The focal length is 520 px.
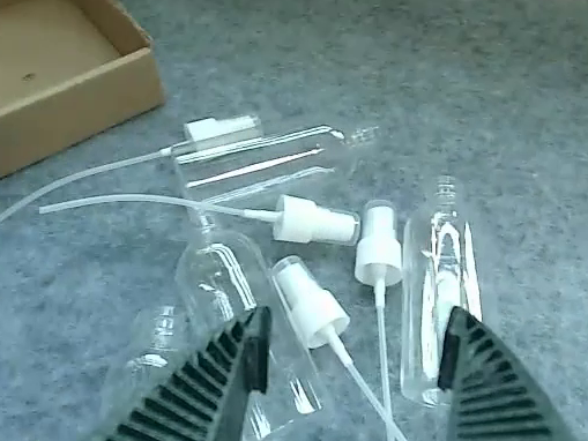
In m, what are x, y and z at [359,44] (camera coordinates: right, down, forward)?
(0.046, -0.123, 0.363)

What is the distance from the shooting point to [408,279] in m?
0.26

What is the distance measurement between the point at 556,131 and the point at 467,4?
0.428 feet

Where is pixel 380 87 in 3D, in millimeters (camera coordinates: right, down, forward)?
(57, -88, 341)

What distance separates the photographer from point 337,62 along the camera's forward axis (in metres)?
0.35

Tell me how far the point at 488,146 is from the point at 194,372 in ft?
0.86

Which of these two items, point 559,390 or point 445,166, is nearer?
point 559,390

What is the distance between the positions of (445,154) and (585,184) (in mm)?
82

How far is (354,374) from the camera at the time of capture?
0.24 meters

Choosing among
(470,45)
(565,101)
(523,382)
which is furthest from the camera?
(470,45)

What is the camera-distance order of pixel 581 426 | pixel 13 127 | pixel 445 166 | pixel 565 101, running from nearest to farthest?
pixel 581 426
pixel 13 127
pixel 445 166
pixel 565 101

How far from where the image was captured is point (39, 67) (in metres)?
0.34

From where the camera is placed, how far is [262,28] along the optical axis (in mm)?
370

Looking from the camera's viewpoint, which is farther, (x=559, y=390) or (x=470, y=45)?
(x=470, y=45)

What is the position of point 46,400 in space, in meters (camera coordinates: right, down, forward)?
(-0.107, 0.078, 0.230)

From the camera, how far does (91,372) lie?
23.7 cm

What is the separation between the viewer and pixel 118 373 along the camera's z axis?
0.777 ft

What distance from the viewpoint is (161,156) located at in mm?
299

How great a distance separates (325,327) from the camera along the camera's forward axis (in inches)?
9.11

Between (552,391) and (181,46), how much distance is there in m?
0.30

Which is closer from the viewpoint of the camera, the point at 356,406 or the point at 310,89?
the point at 356,406

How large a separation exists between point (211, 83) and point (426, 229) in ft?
0.55

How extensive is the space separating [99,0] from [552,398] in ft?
1.11
